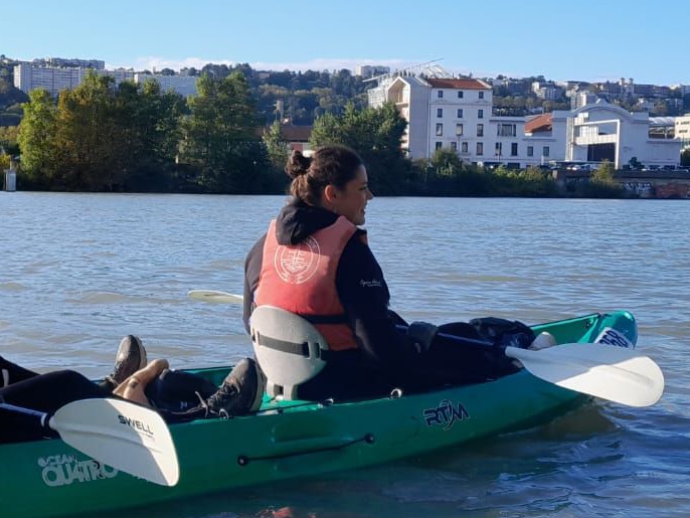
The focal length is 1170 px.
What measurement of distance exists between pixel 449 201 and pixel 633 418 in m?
60.4

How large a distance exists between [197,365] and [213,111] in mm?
68555

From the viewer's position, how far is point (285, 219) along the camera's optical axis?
642 centimetres

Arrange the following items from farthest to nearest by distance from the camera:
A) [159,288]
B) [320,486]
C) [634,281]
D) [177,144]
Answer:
[177,144] → [634,281] → [159,288] → [320,486]

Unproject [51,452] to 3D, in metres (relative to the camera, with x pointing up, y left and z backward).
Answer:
(-0.88, 1.32, -5.17)

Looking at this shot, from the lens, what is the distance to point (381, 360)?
6.51 m

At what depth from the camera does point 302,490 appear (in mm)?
6089

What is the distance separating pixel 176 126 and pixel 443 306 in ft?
206

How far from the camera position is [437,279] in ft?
61.4

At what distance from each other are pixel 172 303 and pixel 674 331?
563 cm

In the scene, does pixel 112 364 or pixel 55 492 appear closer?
pixel 55 492

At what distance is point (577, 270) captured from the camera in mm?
21480

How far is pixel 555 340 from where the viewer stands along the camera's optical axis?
9.36 meters

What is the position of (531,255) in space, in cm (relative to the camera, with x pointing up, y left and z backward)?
(7, -374, -2470)

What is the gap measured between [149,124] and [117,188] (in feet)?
15.1

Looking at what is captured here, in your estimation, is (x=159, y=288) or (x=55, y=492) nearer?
(x=55, y=492)

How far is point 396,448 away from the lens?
6.73m

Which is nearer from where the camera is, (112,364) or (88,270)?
(112,364)

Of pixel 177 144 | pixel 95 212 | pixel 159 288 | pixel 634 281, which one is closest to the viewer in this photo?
pixel 159 288

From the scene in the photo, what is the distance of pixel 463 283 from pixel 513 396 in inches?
409

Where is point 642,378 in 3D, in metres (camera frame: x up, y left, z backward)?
(-0.71, -1.74, -7.33)

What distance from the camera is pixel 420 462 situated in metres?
6.88

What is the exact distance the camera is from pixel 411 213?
47.8m
